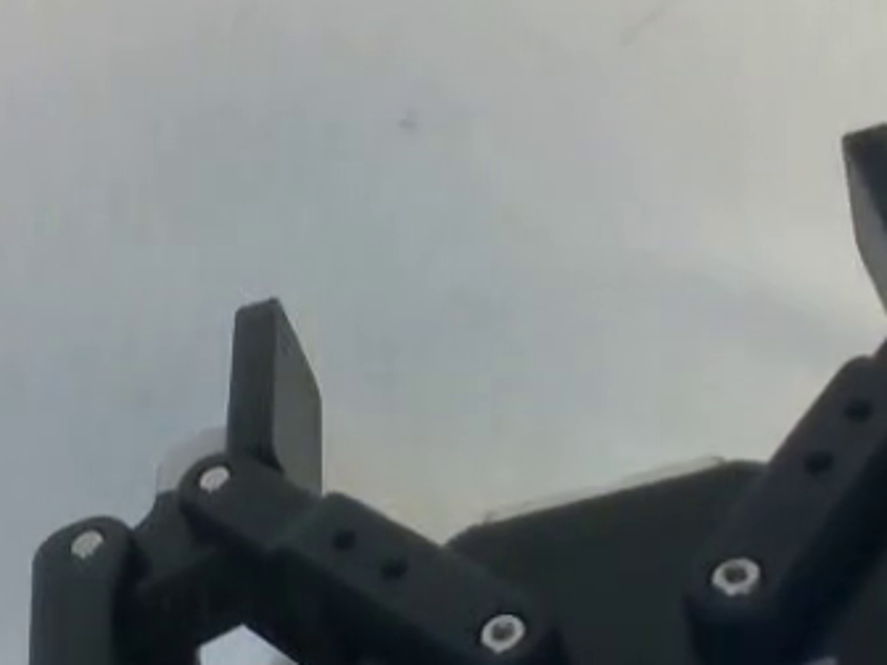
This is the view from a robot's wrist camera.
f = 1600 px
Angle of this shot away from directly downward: 39°
